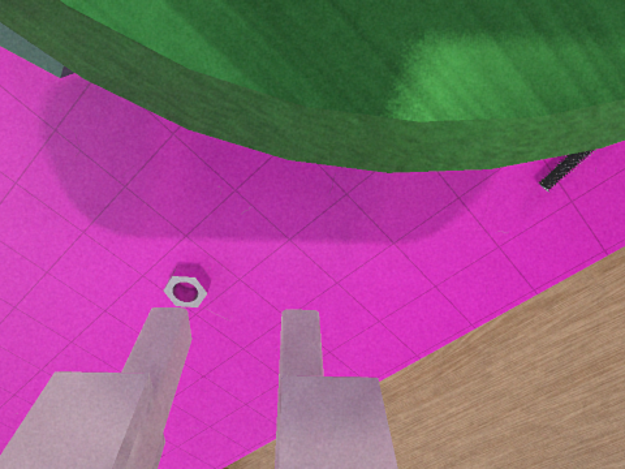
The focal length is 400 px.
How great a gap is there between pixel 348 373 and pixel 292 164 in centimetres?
11.4

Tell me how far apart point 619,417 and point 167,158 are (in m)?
2.051

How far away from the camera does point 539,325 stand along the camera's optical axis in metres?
1.369

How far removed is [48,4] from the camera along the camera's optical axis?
0.61 inches

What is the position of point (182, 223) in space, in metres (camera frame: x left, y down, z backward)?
(0.052, -0.004, -0.159)

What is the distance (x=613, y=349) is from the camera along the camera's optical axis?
1432mm

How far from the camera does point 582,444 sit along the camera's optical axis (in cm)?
171.1

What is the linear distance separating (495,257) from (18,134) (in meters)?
0.188

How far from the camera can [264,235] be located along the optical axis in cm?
16.3

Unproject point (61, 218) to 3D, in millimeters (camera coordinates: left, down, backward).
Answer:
(101, -6, -156)

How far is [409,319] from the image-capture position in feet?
0.615

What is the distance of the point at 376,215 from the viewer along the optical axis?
159 millimetres

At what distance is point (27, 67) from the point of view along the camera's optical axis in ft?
0.418

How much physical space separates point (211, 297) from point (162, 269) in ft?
0.082

